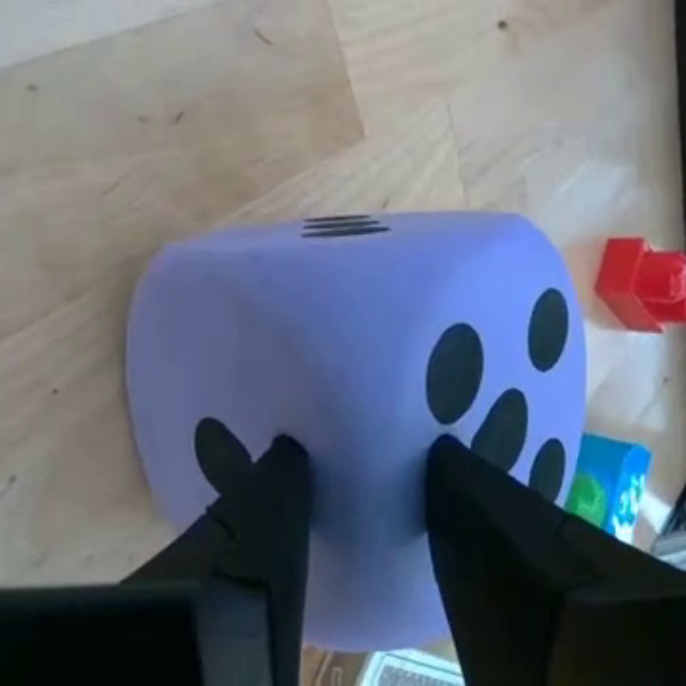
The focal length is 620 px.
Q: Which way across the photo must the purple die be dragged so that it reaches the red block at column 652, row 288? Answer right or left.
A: right
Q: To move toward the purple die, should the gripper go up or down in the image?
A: up
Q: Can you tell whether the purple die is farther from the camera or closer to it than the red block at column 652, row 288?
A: closer
